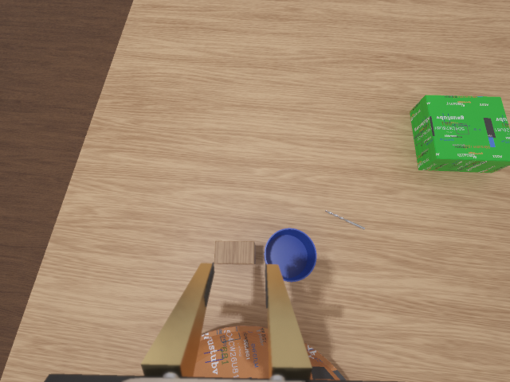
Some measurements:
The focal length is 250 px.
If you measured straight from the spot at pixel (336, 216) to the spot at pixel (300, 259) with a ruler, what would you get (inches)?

3.0 inches

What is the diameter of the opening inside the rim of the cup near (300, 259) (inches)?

2.1 inches

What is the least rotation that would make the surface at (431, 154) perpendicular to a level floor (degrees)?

0 deg

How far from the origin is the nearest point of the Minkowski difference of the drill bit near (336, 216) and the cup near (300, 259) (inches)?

2.1 inches

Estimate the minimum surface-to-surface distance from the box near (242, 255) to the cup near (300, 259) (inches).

0.4 inches

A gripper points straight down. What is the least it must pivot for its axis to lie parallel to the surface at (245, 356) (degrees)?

90 deg

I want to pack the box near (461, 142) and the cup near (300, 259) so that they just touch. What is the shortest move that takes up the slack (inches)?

7.7 inches

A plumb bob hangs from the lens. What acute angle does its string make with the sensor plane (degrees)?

73 deg

